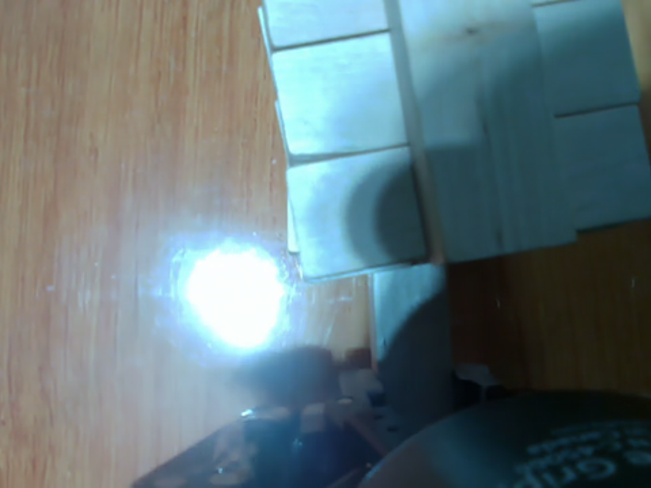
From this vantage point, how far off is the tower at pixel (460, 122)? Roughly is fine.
Approximately 5 inches.
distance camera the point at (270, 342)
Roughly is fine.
Approximately 10 inches.
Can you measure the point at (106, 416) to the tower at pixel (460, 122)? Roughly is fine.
Approximately 7 inches.
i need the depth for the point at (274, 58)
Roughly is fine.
Approximately 5 inches.
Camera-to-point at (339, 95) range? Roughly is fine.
Approximately 5 inches.
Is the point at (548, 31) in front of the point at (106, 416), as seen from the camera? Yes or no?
Yes.
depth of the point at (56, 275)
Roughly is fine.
Approximately 10 inches.
